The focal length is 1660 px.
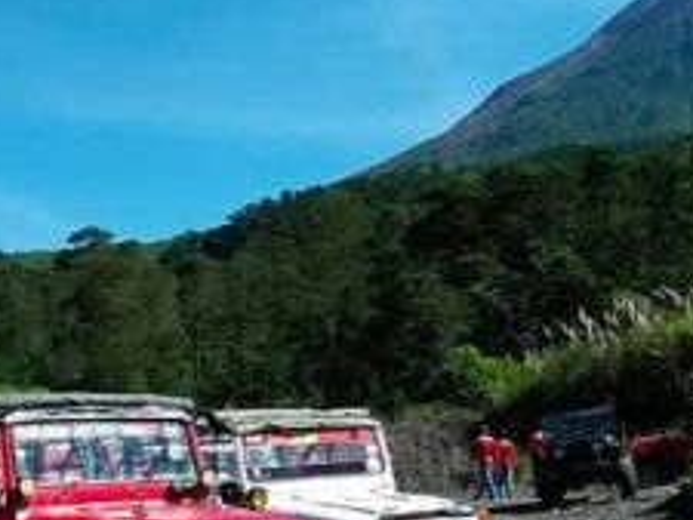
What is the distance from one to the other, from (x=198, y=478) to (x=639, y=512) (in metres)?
11.6

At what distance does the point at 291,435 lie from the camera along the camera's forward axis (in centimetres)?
1317

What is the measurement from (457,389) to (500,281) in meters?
9.02

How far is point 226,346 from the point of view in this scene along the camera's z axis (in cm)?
6130

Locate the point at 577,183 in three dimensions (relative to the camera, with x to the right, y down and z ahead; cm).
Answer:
(931, -308, 6772)

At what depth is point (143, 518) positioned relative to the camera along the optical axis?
30.5 ft

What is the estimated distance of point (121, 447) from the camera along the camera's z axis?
35.3 feet

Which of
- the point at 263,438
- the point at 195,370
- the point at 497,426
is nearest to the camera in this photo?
the point at 263,438

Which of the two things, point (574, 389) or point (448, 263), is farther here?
point (448, 263)

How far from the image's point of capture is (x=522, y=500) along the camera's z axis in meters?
29.6

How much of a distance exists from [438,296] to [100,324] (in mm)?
26868

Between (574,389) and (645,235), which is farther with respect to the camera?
(645,235)

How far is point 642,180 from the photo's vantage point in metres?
58.0

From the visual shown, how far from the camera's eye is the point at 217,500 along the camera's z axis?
1088 centimetres

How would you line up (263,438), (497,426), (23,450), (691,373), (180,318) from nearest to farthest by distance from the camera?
(23,450)
(263,438)
(691,373)
(497,426)
(180,318)

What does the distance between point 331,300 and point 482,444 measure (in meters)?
32.5

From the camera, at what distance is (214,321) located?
68.4 metres

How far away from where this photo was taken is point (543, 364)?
35185mm

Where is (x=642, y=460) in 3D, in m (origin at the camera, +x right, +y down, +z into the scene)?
(4.84, 3.28, 27.28)

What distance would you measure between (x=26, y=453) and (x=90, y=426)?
0.52m

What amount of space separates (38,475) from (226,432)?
2546mm

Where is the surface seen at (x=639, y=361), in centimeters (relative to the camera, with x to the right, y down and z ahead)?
(536, 187, 3061)

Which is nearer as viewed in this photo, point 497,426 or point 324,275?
point 497,426
